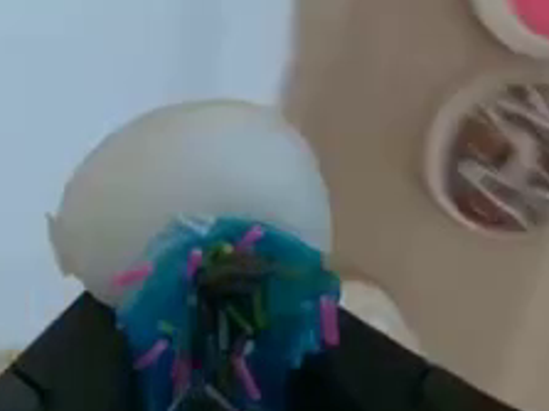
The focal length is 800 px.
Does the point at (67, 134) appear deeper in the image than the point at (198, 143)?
yes
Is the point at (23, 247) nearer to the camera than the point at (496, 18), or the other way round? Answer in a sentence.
The point at (496, 18) and the point at (23, 247) differ in depth, and the closer of them is the point at (23, 247).
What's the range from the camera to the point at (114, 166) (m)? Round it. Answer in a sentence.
Along the camera's viewing axis, the point at (114, 166) is 0.09 m out.
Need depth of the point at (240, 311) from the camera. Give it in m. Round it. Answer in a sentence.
The depth of the point at (240, 311) is 0.08 m.
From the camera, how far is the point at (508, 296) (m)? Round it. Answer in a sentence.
Judging by eye, the point at (508, 296) is 0.30 m from the camera.
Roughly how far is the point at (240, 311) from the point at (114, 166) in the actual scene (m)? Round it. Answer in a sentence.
The 3D distance between the point at (240, 311) and the point at (114, 166) comes to 0.02 m.
